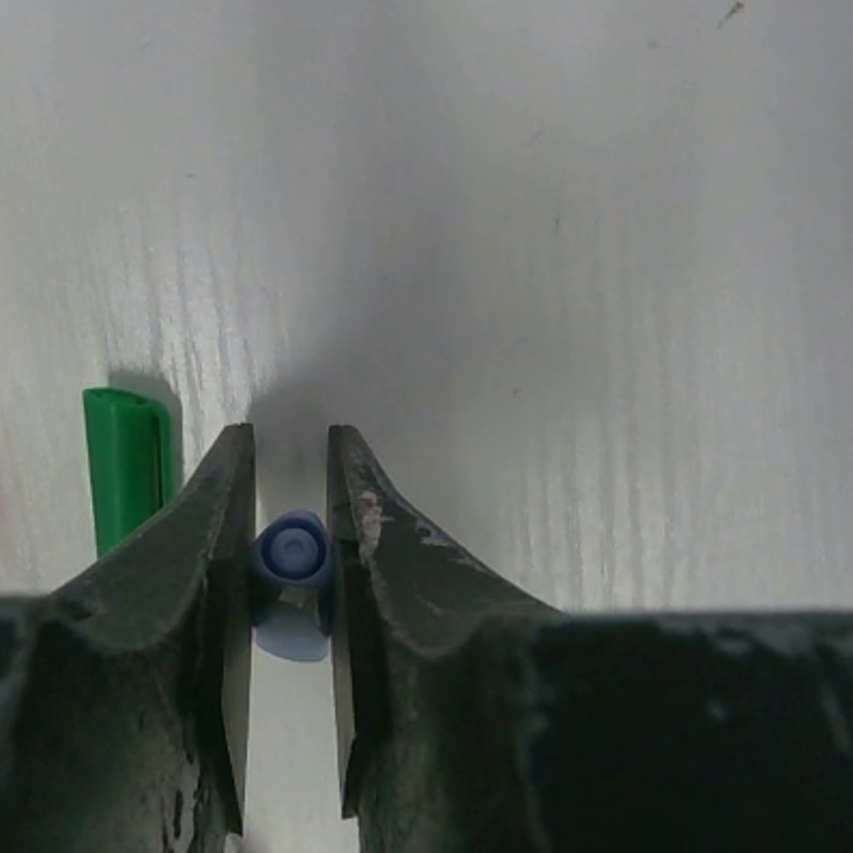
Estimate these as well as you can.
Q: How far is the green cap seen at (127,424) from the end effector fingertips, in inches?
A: 1.1 inches.
